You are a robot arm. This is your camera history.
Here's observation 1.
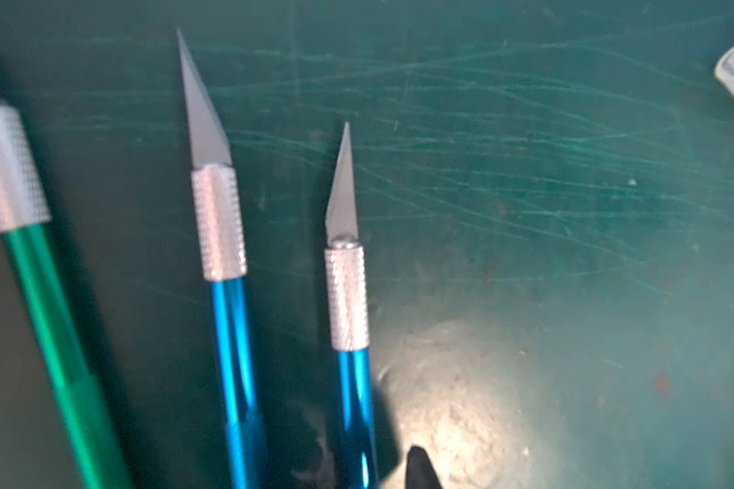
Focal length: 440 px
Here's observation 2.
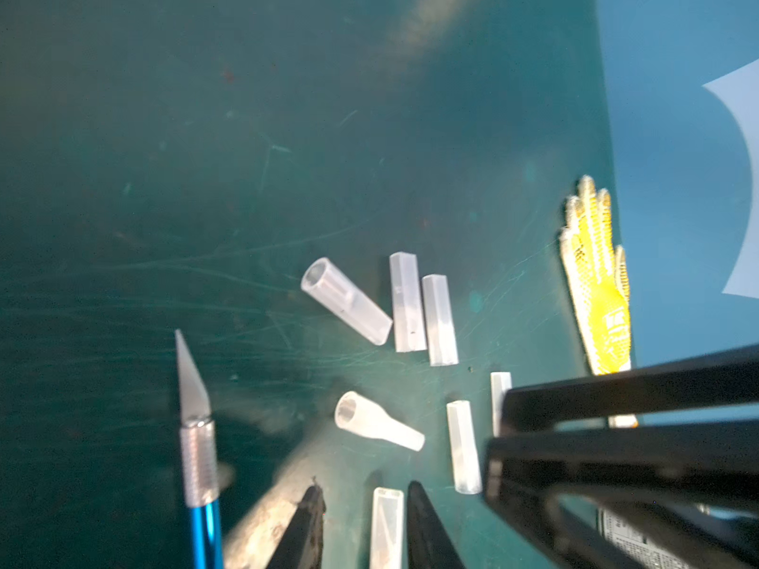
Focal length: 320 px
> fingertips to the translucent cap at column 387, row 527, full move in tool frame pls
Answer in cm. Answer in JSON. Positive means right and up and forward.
{"right_cm": 0.8, "up_cm": -4.1, "forward_cm": 1.1}
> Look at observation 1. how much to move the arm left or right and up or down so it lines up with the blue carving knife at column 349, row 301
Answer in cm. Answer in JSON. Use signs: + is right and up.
{"right_cm": -0.4, "up_cm": 3.0}
